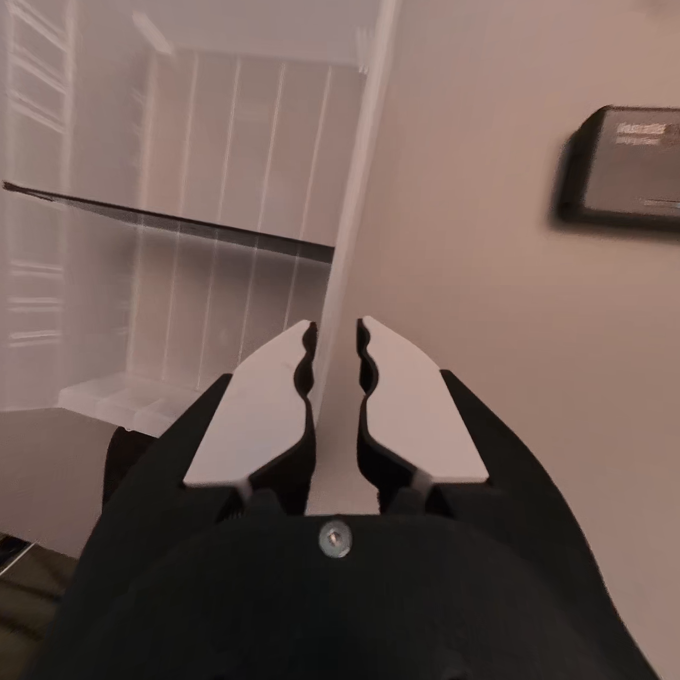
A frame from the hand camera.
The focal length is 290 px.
Between the point at (191, 487) and the point at (143, 64), the one closer to the camera is the point at (191, 487).
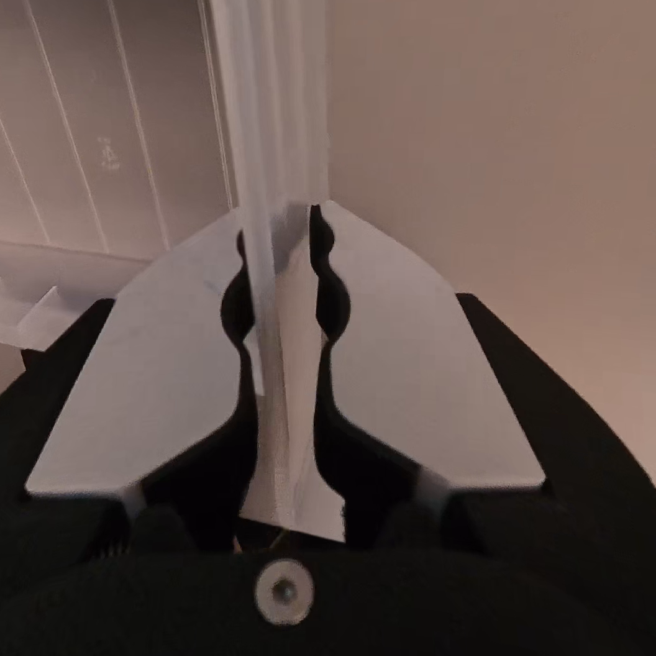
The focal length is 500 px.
Between the point at (568, 294) and the point at (387, 99), the one closer to the camera is the point at (387, 99).
